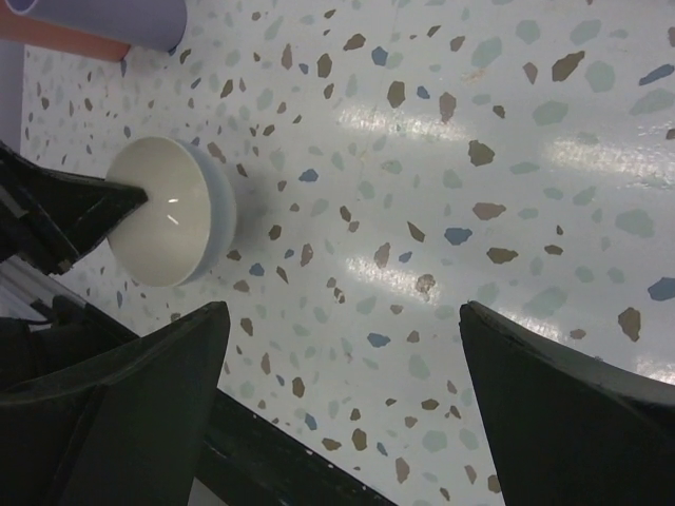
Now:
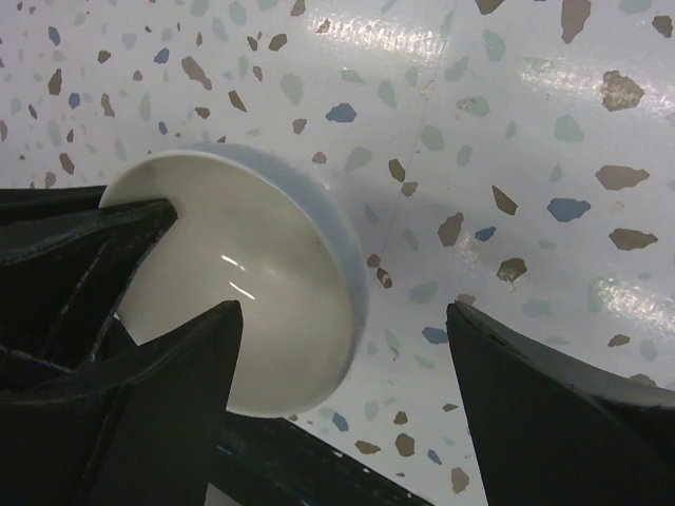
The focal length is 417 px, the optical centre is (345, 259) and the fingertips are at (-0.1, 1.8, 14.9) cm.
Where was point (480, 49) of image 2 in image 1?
[393, 129]
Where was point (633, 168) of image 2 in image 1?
[495, 204]
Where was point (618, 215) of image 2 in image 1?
[490, 238]
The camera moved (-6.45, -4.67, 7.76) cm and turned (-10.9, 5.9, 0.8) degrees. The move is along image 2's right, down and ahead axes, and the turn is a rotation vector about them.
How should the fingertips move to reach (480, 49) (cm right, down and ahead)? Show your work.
Same point in image 1: (393, 129)
Lens distortion: small
With the camera's turn undone = (393, 129) rotated by (10.9, -5.9, -0.8) degrees = (349, 36)
Disparity in x = 349 - 480 = -131 px
Pixels from centre = 349 - 345 = 4 px
Depth = (focal length · move right - pixels from centre · move ahead) / disparity = (417 · (-6.45) - 4 · 7.76) / (-131) = (-2689.65 - 31.04) / (-131) = -2720.69 / (-131) = 20.8 cm
Right of the camera = (x - centre x) · depth / focal length = (480 - 345) · 20.8 / 417 = 6.7 cm
Down from the camera = (y - centre y) · depth / focal length = (49 - 259) · 20.8 / 417 = -10.5 cm
From the fingertips = (right, down, depth) - fingertips = (6.7, -10.5, 20.8) - (-0.1, 1.8, 14.9) = (6.8, -12.3, 5.9) cm
Between the fingers? no
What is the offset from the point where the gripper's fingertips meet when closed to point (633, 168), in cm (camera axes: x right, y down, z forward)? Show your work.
Same point in image 1: (495, 204)
Lens distortion: small
With the camera's turn undone = (495, 204) rotated by (10.9, -5.9, -0.8) degrees = (452, 121)
Disparity in x = 452 - 633 = -181 px
Pixels from centre = 452 - 345 = 107 px
Depth = (focal length · move right - pixels from centre · move ahead) / disparity = (417 · (-6.45) - 107 · 7.76) / (-181) = (-2689.65 - 830.32) / (-181) = -3519.97 / (-181) = 19.4 cm
Right of the camera ≈ 13.6 cm
Down from the camera ≈ -4.3 cm
From the fingertips = (right, down, depth) - fingertips = (13.6, -4.3, 19.4) - (-0.1, 1.8, 14.9) = (13.7, -6.1, 4.5) cm
Between the fingers? no
